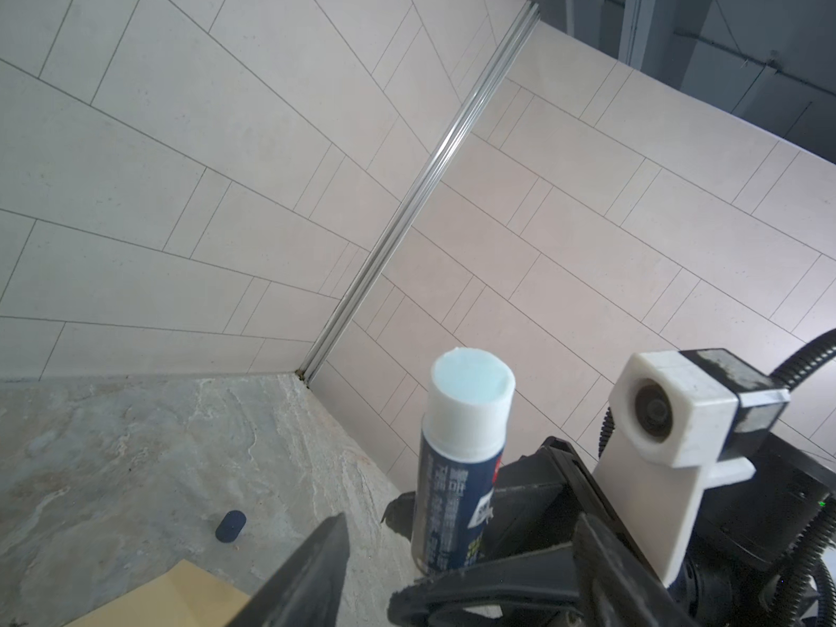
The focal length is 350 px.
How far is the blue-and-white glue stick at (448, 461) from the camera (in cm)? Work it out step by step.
Real span ≈ 2.4 cm
Opposite edges: (419, 456), (498, 470)
Span in pixels = √((498 - 419)² + (470 - 456)²) = 80 px
Distance from the camera = focal length × real span / span in pixels = 350 × 2.4 / 80 = 10.5 cm
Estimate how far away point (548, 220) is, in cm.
75.0
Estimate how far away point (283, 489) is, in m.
0.557
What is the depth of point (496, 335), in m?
0.771
